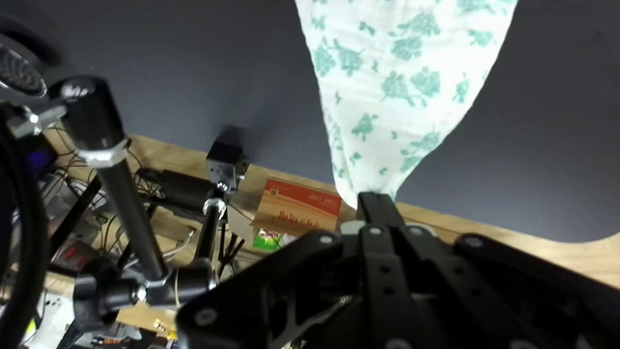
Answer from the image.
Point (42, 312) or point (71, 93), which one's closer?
point (71, 93)
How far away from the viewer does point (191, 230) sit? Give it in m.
2.8 m
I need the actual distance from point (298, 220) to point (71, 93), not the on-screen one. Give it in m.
1.7 m
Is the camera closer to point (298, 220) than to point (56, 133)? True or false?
true
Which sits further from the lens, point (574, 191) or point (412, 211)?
point (412, 211)
